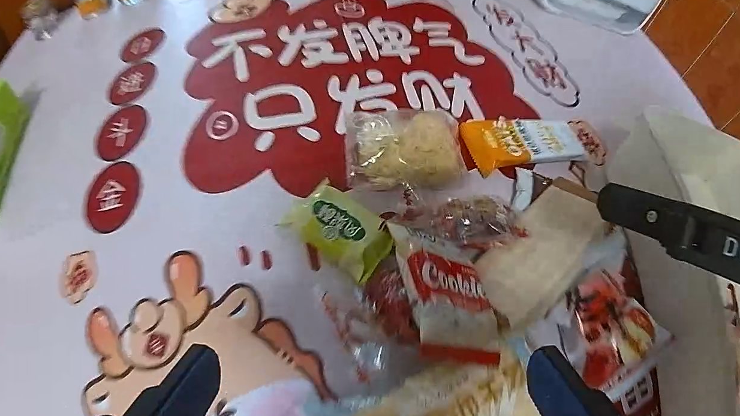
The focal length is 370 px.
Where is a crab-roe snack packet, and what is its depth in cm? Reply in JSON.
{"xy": [329, 220], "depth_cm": 23.3}
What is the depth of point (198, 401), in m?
0.09
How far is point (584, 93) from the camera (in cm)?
35.5
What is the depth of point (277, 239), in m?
0.24
